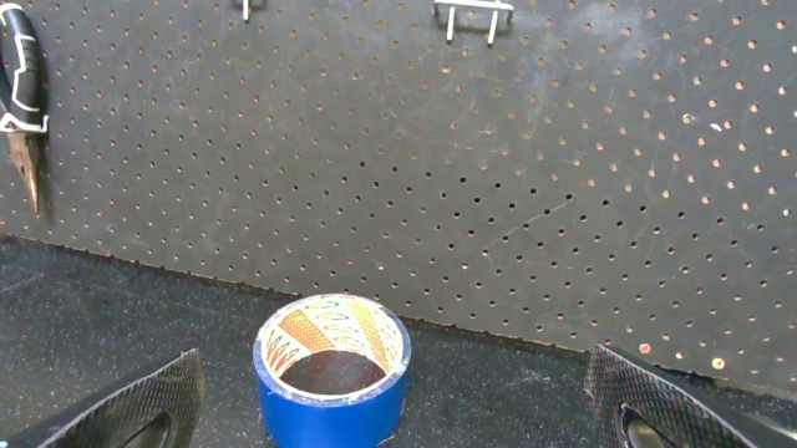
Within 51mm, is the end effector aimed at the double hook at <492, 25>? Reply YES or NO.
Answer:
NO
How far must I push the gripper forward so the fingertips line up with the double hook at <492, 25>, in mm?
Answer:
245mm
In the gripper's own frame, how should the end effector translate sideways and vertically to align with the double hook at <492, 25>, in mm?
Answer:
right: 62mm, up: 64mm
